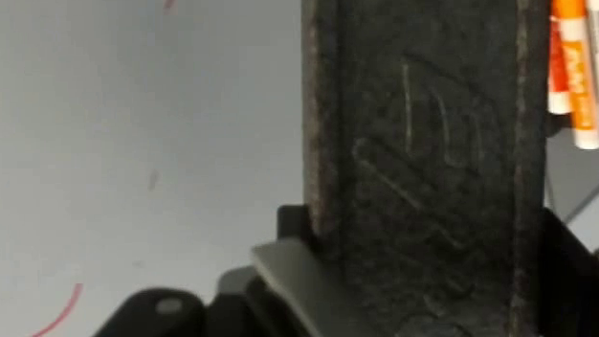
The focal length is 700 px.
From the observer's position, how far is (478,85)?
0.136 m

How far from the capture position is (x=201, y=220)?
1.164 ft

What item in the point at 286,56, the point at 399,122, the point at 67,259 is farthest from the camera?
the point at 286,56

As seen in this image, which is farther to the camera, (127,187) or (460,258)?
(127,187)

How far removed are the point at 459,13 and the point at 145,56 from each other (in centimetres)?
20.5

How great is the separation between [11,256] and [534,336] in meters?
0.229

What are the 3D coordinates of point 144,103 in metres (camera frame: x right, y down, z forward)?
(-0.070, -0.029, 0.317)

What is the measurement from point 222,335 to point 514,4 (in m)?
0.081

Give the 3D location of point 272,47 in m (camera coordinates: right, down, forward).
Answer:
(-0.014, -0.061, 0.352)

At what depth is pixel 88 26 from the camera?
0.292m

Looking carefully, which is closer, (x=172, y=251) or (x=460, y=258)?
(x=460, y=258)

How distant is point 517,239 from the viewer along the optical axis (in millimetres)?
144

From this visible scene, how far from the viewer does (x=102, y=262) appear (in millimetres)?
327

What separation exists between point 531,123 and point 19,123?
0.218 m

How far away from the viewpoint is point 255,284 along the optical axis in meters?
0.125

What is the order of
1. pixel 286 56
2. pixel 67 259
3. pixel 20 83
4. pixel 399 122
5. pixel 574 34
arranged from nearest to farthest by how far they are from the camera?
1. pixel 399 122
2. pixel 20 83
3. pixel 67 259
4. pixel 286 56
5. pixel 574 34

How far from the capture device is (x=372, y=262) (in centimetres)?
14.4

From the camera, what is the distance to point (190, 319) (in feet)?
0.362

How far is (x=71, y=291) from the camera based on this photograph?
0.322m

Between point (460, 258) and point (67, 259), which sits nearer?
point (460, 258)

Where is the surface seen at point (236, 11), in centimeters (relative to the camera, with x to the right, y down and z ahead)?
(-3.0, -7.6, 33.4)

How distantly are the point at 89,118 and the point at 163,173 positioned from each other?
0.154 ft

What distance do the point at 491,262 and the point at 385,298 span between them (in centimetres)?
2.3
